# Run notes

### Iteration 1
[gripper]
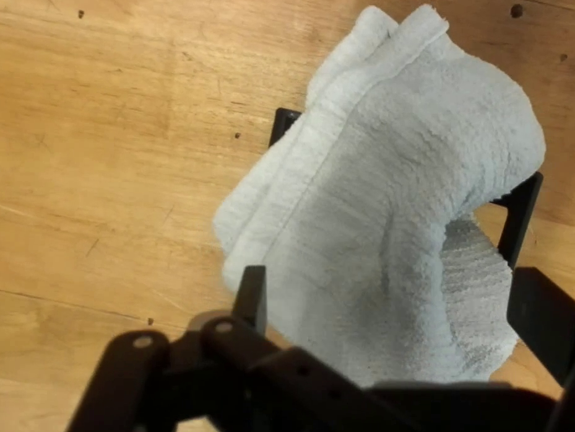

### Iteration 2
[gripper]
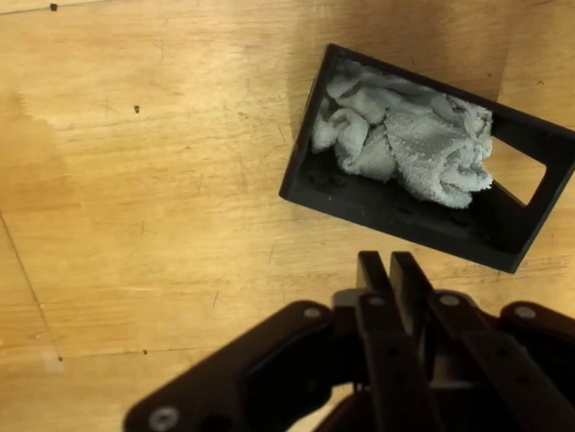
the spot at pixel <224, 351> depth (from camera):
105 mm.
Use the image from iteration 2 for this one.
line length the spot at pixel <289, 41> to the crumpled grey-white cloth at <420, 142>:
132 mm.
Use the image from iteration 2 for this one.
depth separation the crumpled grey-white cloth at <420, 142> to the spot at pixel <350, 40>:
63 mm.
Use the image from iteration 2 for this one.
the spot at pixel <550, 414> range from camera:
75 mm.
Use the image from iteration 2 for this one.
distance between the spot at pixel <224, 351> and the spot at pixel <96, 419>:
459 mm.
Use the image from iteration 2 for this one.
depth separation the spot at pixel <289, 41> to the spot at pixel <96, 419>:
151 mm.
